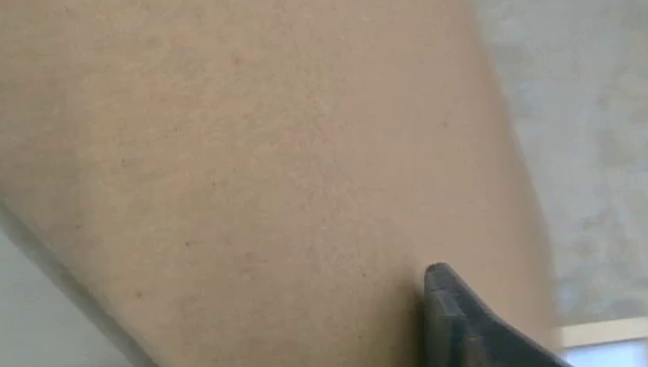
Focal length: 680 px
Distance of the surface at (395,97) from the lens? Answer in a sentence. The depth is 16.9cm.
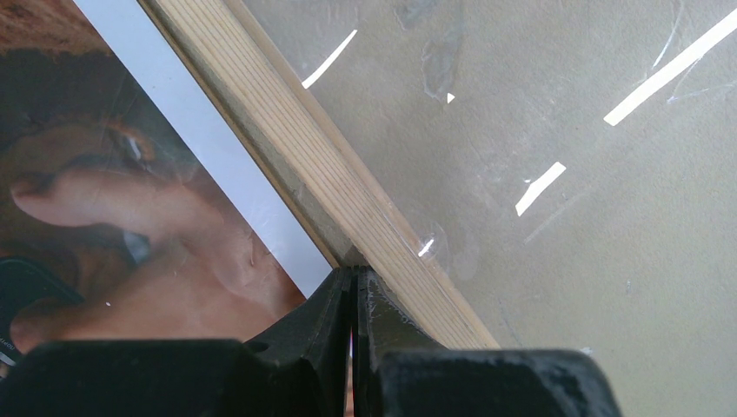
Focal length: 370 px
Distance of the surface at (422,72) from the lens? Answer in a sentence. The depth is 13.7cm.
